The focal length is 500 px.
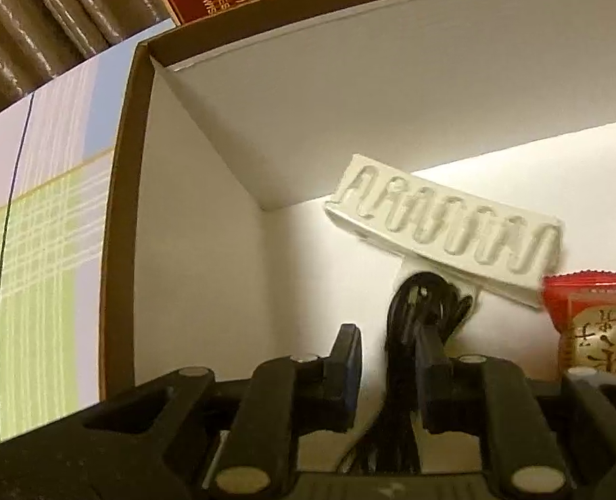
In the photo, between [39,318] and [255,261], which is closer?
[255,261]

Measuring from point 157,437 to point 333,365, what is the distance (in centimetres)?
5.0

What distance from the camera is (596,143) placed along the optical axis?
0.686 feet

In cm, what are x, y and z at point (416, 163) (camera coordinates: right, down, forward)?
(4.9, -4.0, 22.6)

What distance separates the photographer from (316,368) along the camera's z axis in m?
0.110

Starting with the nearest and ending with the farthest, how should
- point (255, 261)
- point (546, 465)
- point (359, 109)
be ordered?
point (546, 465), point (359, 109), point (255, 261)

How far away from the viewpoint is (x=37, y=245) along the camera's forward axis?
29.4cm

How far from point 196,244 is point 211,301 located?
1.9cm

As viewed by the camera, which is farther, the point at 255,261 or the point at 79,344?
the point at 79,344

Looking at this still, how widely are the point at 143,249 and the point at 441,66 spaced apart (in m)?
0.121

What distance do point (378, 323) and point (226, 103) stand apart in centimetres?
10.8

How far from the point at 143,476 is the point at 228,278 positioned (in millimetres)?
123

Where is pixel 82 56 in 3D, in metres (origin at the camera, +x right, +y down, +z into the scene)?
(-0.616, -0.492, 1.177)

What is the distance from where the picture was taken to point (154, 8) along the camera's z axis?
3.781ft

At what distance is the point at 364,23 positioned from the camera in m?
0.151

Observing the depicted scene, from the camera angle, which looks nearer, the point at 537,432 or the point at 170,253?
the point at 537,432

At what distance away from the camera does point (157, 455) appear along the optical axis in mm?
68

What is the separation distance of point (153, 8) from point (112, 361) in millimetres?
1275

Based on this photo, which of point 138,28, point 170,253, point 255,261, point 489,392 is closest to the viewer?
point 489,392

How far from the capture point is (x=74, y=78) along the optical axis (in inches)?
14.18

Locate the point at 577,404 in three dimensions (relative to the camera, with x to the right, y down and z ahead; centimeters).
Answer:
(4.7, 2.9, 7.8)

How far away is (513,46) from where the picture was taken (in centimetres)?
16.3

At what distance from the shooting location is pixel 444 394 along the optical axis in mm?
97
